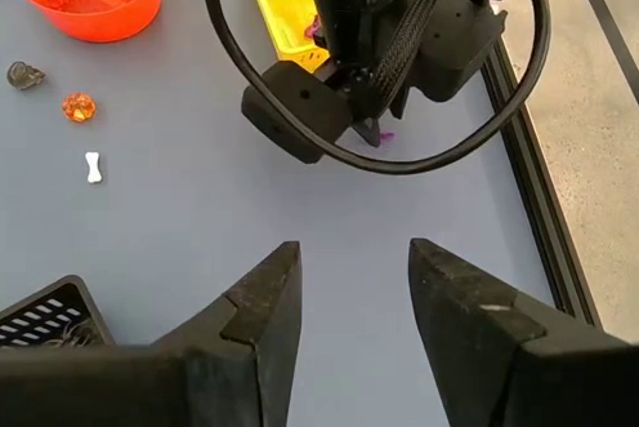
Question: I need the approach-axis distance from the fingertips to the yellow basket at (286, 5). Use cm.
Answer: approx. 34.3 cm

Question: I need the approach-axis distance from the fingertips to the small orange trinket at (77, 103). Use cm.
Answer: approx. 24.3 cm

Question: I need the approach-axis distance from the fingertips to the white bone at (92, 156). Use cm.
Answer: approx. 22.1 cm

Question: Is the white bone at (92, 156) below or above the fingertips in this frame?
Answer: above

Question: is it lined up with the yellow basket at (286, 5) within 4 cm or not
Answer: no

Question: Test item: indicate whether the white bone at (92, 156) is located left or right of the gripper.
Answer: left

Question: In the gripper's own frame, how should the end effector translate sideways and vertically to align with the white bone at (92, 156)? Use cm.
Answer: left: 18.2 cm / down: 3.3 cm

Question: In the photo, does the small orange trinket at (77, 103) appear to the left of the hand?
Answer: yes

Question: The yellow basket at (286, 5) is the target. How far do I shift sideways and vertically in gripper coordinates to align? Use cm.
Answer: left: 3.4 cm / up: 8.2 cm

